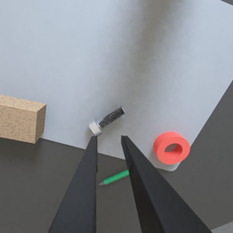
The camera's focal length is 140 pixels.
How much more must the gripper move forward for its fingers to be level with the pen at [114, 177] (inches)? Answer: 4.1 in
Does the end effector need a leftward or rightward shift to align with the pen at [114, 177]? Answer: right
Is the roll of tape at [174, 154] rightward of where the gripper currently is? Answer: yep
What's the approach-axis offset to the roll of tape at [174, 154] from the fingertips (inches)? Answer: 4.1 in
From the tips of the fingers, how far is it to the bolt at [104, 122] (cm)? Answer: 10.6 cm
